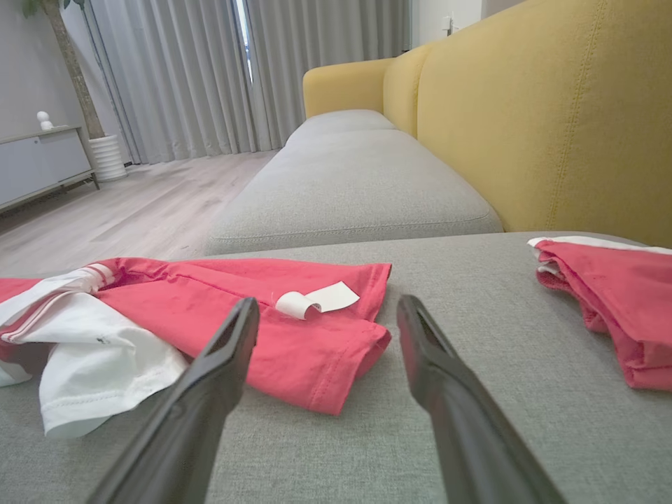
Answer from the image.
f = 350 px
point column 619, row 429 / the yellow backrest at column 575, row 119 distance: 45.1 centimeters
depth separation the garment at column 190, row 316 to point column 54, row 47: 252.2 centimeters
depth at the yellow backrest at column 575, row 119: 49.0 centimeters
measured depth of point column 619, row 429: 17.9 centimeters
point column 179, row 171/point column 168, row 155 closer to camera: point column 179, row 171
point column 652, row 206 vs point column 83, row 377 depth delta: 32.5 centimeters
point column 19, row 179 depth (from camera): 201.8 centimeters
